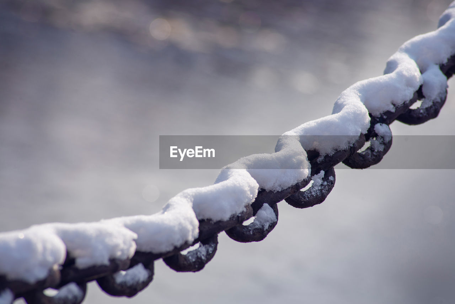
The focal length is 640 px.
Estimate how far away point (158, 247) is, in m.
0.704
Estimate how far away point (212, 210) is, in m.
0.768
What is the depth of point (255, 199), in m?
0.830
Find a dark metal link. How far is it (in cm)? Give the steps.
Location: (92, 272)
Opposite edges: (62, 277), (129, 263)
Span in the image = √((129 - 62)² + (277 - 263)²) = 68 px
Actual span ≈ 7.0 cm
Distance = focal length · actual span / span in the image = 640 · 7.0 / 68 = 65.9 cm
